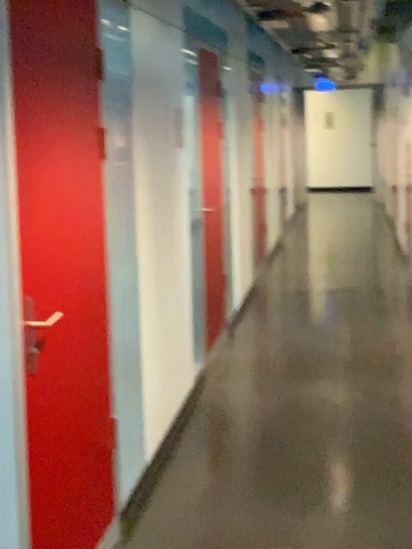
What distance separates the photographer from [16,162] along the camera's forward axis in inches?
100

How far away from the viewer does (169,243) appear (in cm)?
473

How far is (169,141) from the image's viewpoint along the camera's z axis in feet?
15.4

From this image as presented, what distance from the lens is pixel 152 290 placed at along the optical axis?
436 cm

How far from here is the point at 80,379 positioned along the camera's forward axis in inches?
126

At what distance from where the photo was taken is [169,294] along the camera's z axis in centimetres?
476

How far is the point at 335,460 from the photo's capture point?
4.48 metres

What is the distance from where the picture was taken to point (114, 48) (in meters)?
3.59

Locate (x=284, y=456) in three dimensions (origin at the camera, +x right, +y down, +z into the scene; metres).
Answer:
(0.38, 0.88, 4.54)

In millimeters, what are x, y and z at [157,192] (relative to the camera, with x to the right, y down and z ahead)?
(-239, -398, 4421)

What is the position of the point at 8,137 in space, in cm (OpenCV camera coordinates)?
(-55, -38, 248)

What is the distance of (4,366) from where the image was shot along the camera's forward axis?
100 inches
